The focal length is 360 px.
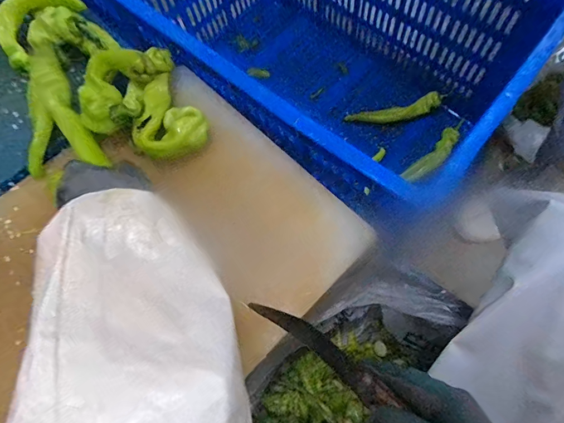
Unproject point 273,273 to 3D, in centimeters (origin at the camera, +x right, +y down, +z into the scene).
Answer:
(-0.8, 6.9, 41.1)

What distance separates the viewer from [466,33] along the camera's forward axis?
675 mm

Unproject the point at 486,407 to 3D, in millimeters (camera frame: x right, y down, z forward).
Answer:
(197, 189, 333)

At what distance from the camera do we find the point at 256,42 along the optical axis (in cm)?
92.3

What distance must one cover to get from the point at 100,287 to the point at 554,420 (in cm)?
37.5

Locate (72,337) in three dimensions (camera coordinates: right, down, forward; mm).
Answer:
(-118, 72, 223)

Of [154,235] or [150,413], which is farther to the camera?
[154,235]

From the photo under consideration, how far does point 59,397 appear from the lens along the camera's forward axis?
19.4cm

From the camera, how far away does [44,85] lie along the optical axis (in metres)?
0.465

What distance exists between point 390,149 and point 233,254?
55.8 cm

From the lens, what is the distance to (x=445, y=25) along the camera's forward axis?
68.8 cm

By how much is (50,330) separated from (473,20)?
777 millimetres

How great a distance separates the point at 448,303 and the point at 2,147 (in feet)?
2.016

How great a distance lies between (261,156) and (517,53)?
1.827 feet

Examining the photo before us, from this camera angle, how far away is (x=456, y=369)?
14.18 inches

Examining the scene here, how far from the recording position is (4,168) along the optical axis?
48.7 centimetres

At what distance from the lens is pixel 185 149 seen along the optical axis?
442 millimetres

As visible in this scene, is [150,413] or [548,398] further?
[548,398]

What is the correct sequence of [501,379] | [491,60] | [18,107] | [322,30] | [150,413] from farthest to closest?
[322,30]
[491,60]
[18,107]
[501,379]
[150,413]

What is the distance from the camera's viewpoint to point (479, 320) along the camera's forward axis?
350 mm

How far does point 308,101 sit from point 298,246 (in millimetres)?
552

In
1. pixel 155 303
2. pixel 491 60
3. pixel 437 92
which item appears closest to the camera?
pixel 155 303

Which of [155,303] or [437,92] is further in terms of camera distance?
[437,92]
